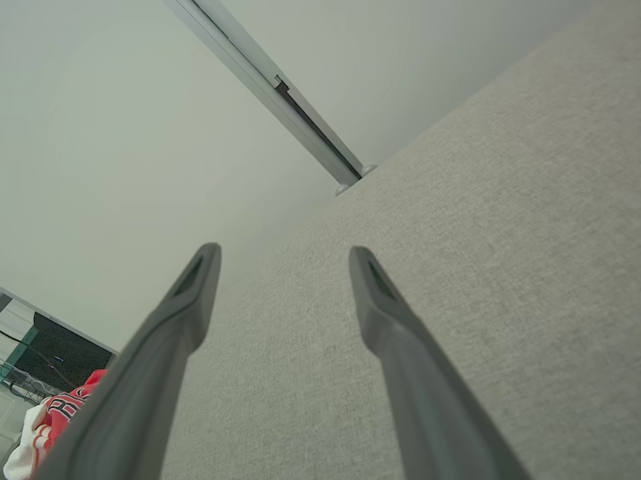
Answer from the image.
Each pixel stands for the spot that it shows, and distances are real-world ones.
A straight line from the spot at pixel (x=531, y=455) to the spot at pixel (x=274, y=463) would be 0.153 meters long.
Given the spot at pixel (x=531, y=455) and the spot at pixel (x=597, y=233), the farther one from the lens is the spot at pixel (x=597, y=233).
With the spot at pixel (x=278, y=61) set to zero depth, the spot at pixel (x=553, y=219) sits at -0.379 meters.
